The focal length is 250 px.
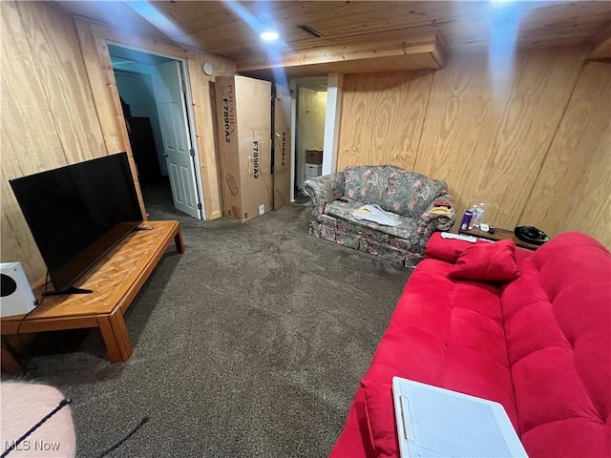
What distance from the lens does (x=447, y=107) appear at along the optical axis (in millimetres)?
2807

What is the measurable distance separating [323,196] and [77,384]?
2596 millimetres

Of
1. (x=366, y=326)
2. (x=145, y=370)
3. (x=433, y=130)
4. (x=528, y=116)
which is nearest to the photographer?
(x=145, y=370)

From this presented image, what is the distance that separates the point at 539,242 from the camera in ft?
7.24

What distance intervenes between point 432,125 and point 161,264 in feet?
11.0

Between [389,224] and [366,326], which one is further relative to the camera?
[389,224]

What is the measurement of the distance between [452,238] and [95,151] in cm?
320

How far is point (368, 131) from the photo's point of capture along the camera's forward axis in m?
3.39

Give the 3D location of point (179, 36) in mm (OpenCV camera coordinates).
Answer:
(-1259, -1929, 2504)

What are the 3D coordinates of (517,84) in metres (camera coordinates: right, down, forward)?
(2.08, -1.42, 2.45)

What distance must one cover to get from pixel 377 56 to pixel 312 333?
100 inches

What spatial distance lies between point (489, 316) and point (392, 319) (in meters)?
0.53

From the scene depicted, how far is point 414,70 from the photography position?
2.86 meters

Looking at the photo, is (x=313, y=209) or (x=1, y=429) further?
(x=313, y=209)

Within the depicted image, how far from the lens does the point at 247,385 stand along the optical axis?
4.70ft

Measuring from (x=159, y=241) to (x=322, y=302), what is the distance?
148 centimetres

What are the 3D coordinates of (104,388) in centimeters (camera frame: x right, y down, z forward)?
(-111, 88, 138)

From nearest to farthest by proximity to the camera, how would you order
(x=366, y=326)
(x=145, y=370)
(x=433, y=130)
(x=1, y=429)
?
(x=1, y=429) < (x=145, y=370) < (x=366, y=326) < (x=433, y=130)

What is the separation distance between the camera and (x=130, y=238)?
2.20 m

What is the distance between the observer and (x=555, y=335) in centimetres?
103

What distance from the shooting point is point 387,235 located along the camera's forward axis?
270 cm

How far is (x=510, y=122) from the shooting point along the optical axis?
8.38 ft

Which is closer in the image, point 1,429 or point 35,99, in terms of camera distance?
point 1,429
